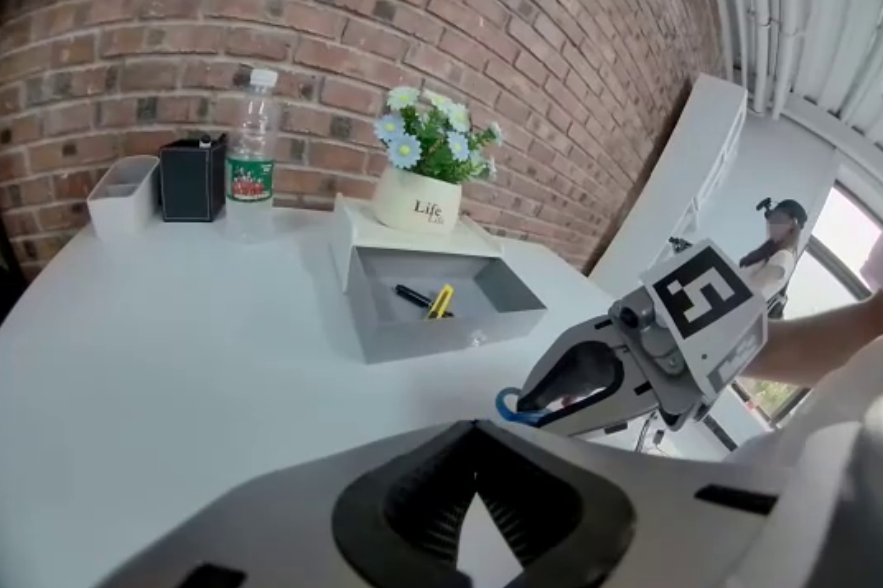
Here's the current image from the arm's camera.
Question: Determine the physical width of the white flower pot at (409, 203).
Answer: That'd be about 71 millimeters.

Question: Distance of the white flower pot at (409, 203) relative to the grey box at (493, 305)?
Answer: Best guess: 198 millimeters.

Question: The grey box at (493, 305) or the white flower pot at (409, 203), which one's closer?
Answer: The white flower pot is in front.

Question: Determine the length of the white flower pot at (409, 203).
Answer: Around 116 millimeters long.

